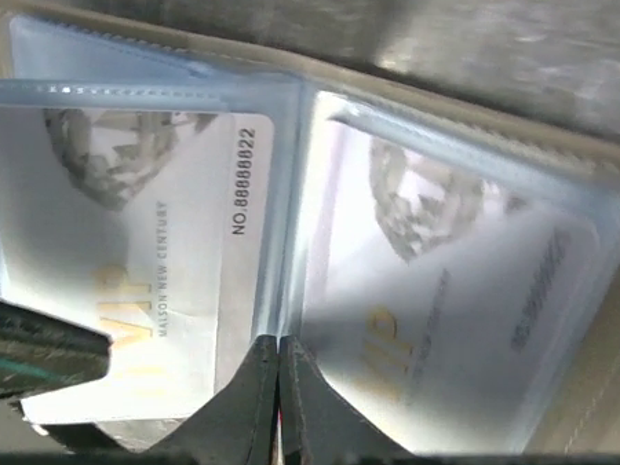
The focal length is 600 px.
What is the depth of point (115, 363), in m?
0.14
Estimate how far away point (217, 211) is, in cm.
12.4
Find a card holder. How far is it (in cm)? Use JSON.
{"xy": [513, 406], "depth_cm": 12.2}
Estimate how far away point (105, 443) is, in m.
0.27
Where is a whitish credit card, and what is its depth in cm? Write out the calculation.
Position in the image: (452, 262)
Opposite edges: (308, 260), (565, 358)
Apparent size = √((565 - 308)² + (358 - 260)²) = 275 px
Physical size ≈ 5.6 cm
Depth = focal length · physical size / apparent size = 600 · 5.6 / 275 = 12.2 cm
